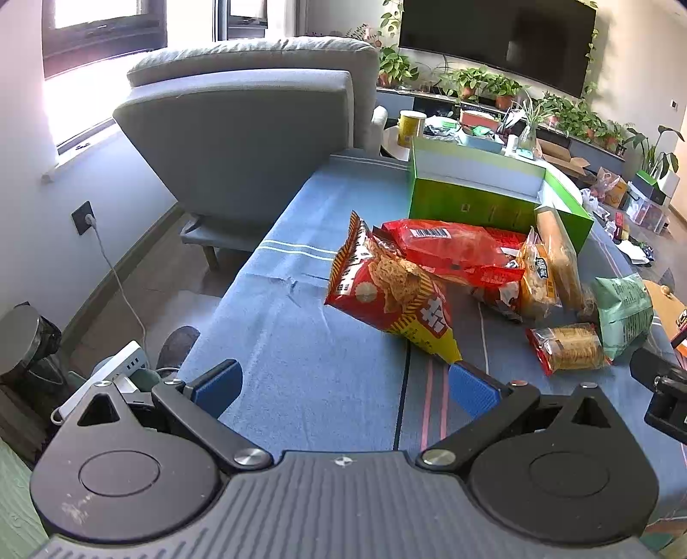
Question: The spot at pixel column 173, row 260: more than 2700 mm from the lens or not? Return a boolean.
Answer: False

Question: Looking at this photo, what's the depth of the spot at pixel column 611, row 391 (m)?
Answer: That's 0.220 m.

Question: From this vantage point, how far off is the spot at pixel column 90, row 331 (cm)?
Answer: It's roughly 82.4 cm from the lens.

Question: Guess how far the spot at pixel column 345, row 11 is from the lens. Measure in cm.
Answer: Around 170.2 cm.

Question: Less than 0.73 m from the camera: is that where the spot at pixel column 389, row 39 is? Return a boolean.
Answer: False

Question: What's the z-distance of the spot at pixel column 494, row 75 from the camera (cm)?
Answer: Approximately 177.3 cm.

